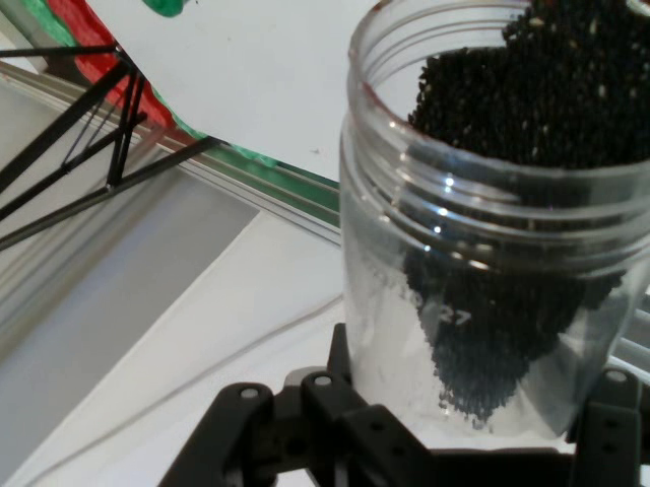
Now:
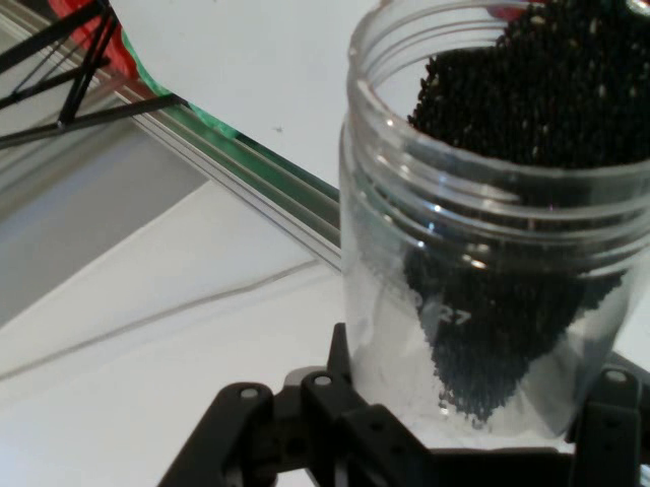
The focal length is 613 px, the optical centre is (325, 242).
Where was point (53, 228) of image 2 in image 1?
[122, 286]
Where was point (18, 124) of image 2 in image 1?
[74, 192]
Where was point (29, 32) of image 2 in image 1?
[68, 103]
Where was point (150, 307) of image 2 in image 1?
[226, 348]
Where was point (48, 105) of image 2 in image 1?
[96, 169]
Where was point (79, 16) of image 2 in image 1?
[109, 79]
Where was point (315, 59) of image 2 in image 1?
[336, 75]
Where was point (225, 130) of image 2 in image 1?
[266, 160]
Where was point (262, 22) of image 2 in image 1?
[277, 50]
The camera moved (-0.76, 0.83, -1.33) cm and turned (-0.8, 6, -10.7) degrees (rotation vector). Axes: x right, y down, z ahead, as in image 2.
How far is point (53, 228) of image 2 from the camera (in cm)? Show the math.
Match in image 1: (122, 286)
Lens distortion: small
With the camera's turn undone = (122, 286) rotated by (0.8, -6, 10.7) degrees = (44, 233)
Disparity in x = 44 − 53 = -9 px, too small to triangulate
Depth by eye ≈ 94.1 cm
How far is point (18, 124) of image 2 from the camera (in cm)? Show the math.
Match in image 1: (74, 192)
Lens distortion: small
With the camera's turn undone = (74, 192) rotated by (0.8, -6, 10.7) degrees = (11, 126)
Disparity in x = 11 − 18 = -7 px, too small to triangulate
Depth by eye ≈ 108.3 cm
